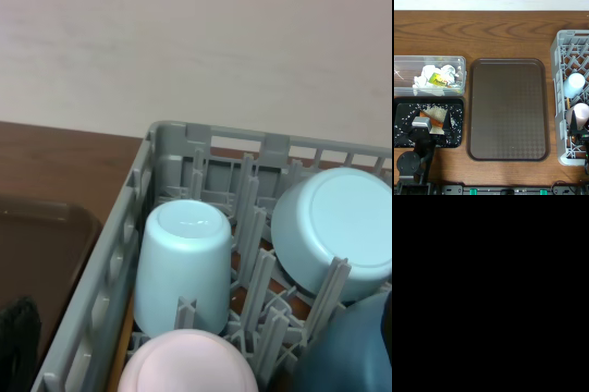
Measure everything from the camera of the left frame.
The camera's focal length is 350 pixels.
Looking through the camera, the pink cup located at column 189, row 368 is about 14.6 centimeters away.
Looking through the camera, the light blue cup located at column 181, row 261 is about 21.8 centimeters away.
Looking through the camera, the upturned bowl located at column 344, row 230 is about 27.8 centimeters away.
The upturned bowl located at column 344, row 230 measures 11.3 centimeters across.
